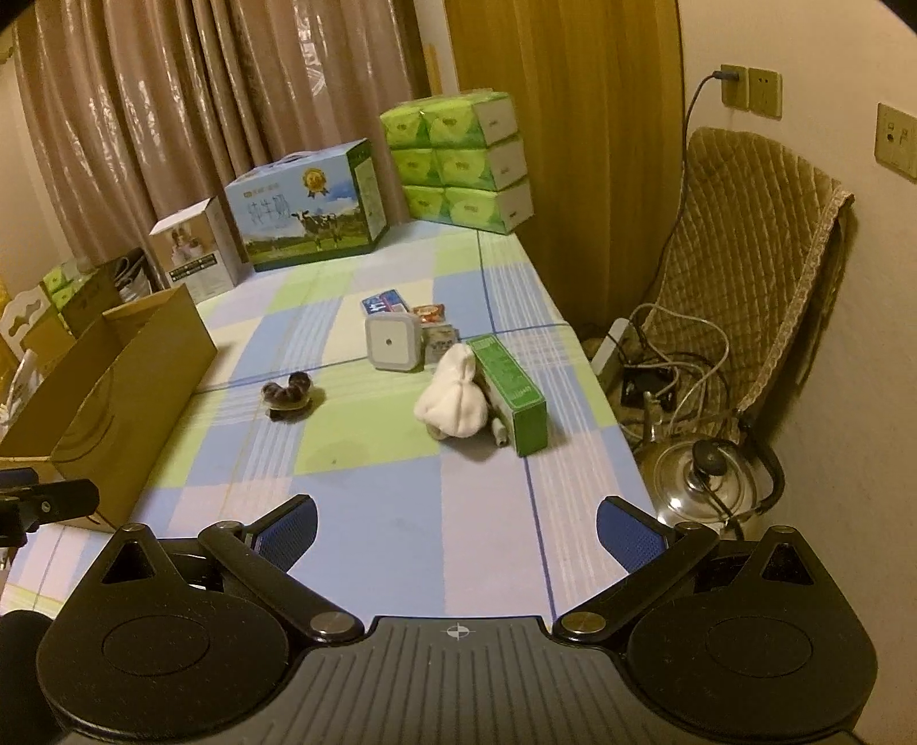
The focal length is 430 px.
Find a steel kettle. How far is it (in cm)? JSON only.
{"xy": [695, 477], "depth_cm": 47.3}
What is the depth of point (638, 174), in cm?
82.1
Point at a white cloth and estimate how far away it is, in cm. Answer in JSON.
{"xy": [450, 407], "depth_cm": 35.8}
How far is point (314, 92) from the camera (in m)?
1.22
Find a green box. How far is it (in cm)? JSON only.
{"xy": [510, 391], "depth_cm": 35.6}
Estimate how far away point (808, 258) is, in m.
0.45
